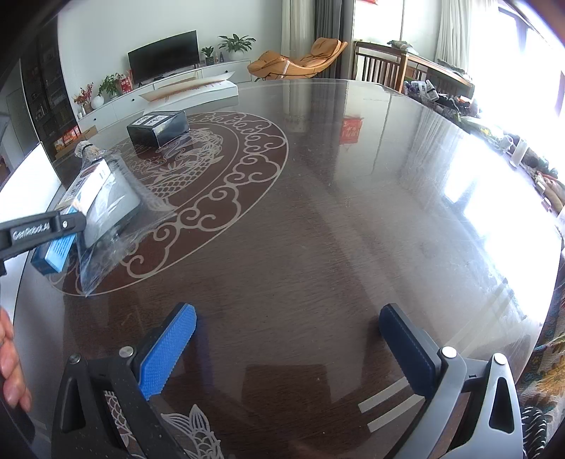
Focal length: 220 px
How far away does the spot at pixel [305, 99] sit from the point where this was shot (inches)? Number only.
13.8
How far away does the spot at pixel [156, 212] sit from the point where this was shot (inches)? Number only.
6.6
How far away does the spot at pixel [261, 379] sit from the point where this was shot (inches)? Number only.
3.7
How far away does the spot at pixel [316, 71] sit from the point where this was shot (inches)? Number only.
64.3
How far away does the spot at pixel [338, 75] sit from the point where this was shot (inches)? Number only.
77.3
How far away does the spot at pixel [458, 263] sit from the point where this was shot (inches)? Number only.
5.3
